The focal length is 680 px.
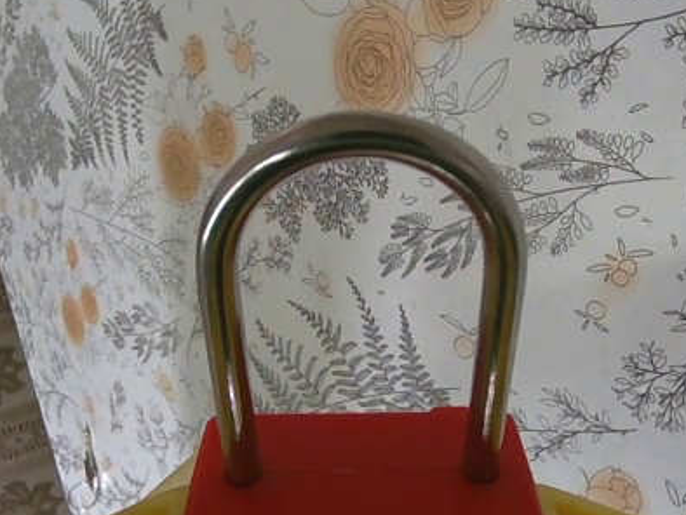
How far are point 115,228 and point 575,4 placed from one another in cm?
31.6

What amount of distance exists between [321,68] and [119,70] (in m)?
0.168

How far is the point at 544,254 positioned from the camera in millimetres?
204

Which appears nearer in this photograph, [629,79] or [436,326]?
[629,79]

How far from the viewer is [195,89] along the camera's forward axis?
325 millimetres

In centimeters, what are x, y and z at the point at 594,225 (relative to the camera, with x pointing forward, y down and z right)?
(19.1, -0.9, 7.1)

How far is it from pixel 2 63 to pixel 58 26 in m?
0.115

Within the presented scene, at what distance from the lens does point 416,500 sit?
0.244 ft

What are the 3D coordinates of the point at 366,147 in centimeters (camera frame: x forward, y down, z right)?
(6.3, -1.0, 0.2)

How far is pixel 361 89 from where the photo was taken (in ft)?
0.809

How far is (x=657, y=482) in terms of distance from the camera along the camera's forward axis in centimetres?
19.1

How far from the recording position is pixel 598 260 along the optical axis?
192 millimetres

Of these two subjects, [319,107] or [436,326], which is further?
[319,107]

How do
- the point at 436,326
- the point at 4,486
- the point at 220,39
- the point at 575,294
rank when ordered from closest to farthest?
1. the point at 575,294
2. the point at 436,326
3. the point at 220,39
4. the point at 4,486

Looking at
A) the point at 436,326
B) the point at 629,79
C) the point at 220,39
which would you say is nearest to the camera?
the point at 629,79

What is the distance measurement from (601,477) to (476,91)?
12.4cm

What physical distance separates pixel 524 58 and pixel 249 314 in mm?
184

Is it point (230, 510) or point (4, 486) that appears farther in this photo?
point (4, 486)

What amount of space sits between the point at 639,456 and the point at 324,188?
148 mm

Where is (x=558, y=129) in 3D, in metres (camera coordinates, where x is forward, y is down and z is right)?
(0.193, -0.036, 0.061)

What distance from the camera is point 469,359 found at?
234 millimetres

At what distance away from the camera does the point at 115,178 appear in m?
0.407

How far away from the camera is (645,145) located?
0.176 meters
